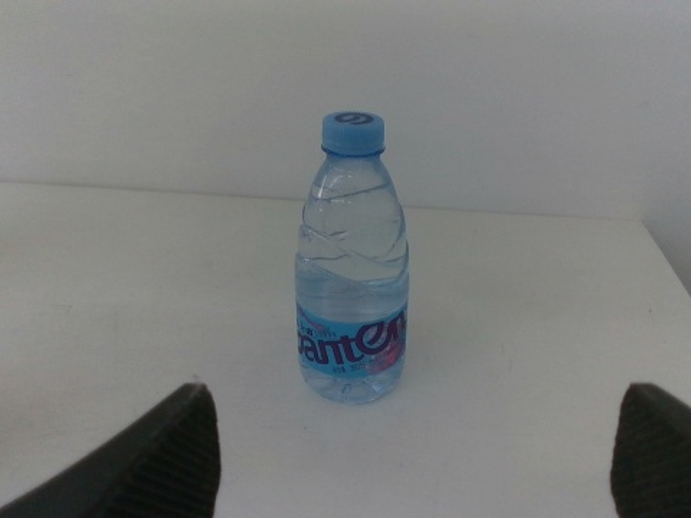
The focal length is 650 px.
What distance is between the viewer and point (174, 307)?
1.562 feet

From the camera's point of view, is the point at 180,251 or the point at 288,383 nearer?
the point at 288,383

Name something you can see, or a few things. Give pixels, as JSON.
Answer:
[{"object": "water bottle", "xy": [351, 274]}]

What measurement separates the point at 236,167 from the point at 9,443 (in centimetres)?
35.6

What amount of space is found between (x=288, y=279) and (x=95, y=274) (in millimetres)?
149

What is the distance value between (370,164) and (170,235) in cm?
30.6

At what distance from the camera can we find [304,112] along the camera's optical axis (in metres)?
0.61

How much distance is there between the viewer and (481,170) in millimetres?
621

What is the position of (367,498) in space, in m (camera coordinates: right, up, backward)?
(0.011, -0.119, -0.322)

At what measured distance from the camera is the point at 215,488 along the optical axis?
11.8 cm

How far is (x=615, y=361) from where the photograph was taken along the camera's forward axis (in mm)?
427

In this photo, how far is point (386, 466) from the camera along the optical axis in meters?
0.34

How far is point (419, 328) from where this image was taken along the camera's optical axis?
458 millimetres

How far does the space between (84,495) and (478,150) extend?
1.871ft

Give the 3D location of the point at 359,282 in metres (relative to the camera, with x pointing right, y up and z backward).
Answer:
(0.007, -0.013, -0.346)

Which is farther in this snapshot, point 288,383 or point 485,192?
point 485,192

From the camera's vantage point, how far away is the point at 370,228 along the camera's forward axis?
0.34 meters

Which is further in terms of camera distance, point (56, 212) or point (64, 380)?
point (56, 212)
